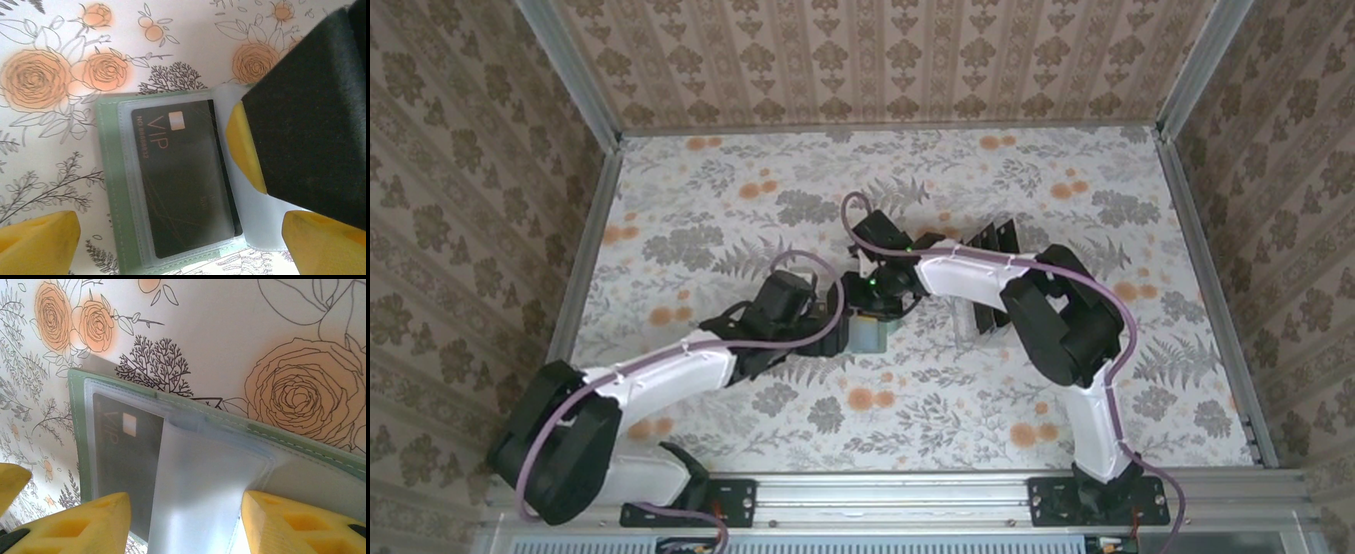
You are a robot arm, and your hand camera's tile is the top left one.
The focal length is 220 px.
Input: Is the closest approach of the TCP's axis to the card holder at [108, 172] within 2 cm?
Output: No
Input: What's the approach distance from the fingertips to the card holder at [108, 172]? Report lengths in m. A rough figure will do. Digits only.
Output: 0.04
